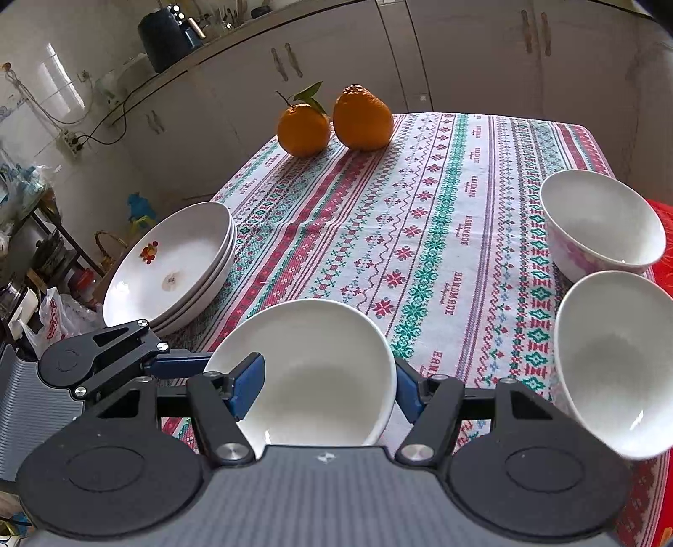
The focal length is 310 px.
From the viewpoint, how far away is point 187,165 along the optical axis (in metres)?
1.47

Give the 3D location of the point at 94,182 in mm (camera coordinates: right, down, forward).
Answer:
(-1277, -586, 1302)

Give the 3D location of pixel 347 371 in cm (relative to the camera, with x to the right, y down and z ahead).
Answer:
(1.0, 4.0, 15.0)

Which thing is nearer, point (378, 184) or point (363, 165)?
point (378, 184)

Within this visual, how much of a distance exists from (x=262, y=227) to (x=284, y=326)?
20.7 centimetres

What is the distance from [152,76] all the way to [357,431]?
66.75 inches

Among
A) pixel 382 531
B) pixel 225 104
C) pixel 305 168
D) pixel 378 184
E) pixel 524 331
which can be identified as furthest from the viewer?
pixel 225 104

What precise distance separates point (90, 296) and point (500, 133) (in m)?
1.63

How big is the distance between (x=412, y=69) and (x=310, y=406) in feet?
3.30

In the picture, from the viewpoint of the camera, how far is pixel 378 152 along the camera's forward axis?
384mm

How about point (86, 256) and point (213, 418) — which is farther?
point (86, 256)

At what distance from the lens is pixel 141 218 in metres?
1.17

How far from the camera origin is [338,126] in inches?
14.57

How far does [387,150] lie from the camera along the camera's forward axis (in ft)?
1.24

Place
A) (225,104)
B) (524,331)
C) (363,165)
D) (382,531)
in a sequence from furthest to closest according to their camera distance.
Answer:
(225,104)
(363,165)
(524,331)
(382,531)

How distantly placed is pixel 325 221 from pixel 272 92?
974 millimetres

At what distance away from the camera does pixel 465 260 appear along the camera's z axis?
9.16 inches

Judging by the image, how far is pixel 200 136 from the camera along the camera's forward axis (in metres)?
1.28

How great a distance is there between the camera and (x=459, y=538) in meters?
0.03

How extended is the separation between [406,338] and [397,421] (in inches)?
2.39

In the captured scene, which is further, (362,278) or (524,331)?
(362,278)

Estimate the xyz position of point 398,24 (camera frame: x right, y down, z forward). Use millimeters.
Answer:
(213, -781, 660)

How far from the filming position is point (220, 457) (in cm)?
5.4
